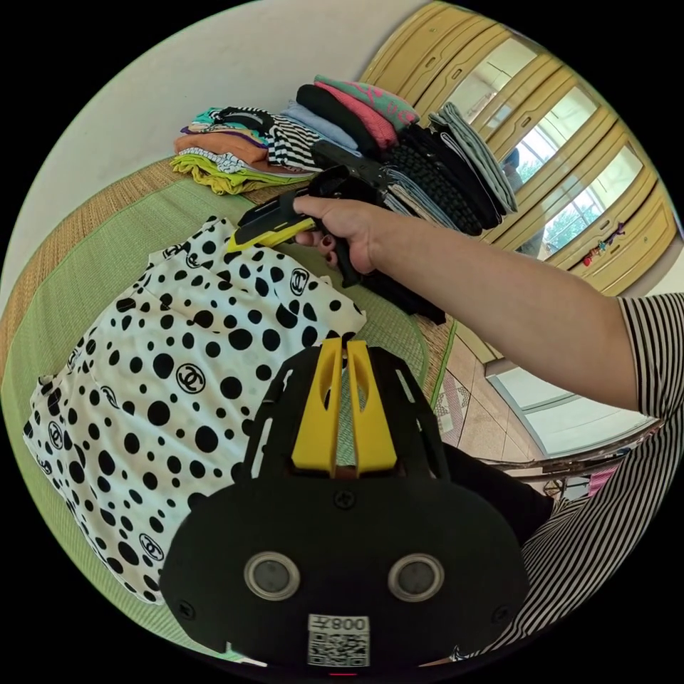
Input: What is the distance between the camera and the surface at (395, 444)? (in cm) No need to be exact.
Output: 7 cm.
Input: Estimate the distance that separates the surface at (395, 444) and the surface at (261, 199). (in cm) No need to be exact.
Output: 47 cm.
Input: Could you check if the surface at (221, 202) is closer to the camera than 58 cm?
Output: Yes.
